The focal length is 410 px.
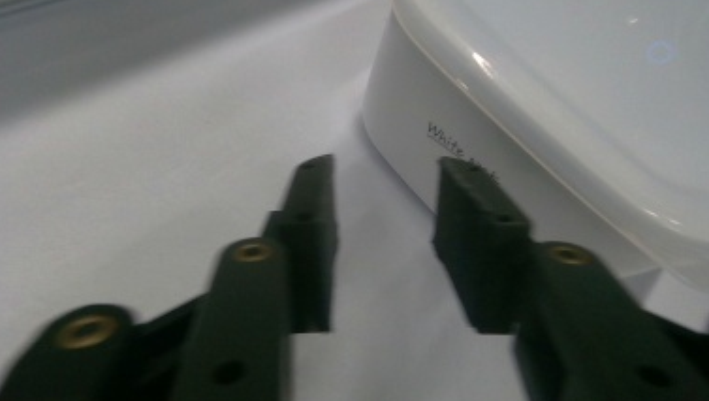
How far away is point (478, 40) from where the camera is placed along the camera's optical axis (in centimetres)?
10.0

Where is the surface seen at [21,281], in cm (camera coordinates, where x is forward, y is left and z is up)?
(11.1, 9.0, -2.2)

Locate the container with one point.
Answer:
(561,96)

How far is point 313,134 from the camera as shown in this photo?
154 millimetres

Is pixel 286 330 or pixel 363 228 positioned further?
pixel 363 228

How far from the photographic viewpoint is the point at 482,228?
0.267 feet

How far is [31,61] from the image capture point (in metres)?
0.14

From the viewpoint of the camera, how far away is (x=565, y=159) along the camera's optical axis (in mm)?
93

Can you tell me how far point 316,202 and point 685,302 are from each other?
16.0 centimetres

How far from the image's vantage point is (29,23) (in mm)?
149

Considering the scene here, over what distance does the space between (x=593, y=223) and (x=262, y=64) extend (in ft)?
0.43

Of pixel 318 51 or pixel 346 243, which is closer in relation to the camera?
pixel 346 243

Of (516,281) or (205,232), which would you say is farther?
(205,232)

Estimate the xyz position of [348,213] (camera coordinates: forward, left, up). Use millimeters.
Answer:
(142, 2, -5)

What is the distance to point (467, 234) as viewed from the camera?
88 mm

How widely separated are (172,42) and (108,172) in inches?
2.42

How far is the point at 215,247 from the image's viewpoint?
0.415 feet

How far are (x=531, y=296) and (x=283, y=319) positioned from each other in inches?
1.71
